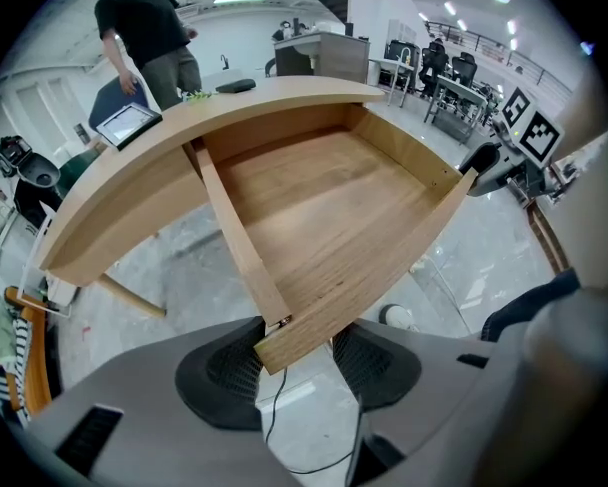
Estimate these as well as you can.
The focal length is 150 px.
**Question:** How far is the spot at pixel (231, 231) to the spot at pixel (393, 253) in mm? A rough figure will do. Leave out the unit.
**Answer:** 131

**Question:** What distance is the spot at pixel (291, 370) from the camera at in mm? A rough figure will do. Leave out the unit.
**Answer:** 358

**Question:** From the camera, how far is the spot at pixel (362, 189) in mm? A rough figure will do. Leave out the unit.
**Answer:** 207

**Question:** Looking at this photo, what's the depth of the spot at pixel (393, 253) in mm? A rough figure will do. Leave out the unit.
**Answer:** 112

